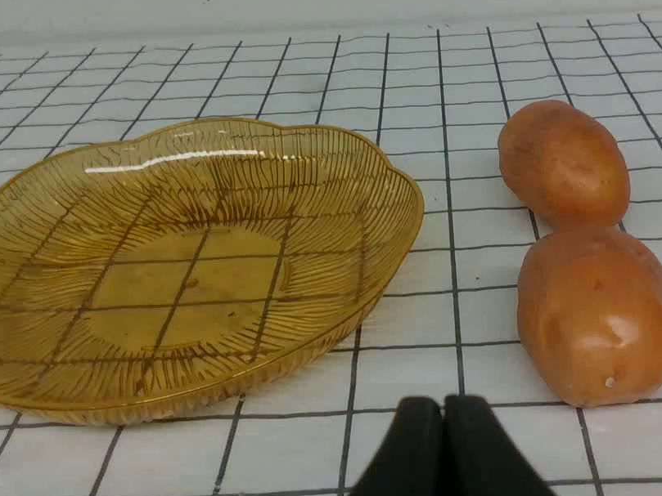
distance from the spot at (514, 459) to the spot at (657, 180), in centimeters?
40.7 cm
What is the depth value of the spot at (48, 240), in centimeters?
45.3 cm
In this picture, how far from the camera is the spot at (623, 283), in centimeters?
28.0 cm
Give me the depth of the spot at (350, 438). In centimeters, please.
30.8 cm
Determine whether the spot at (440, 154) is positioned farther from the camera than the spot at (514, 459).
yep
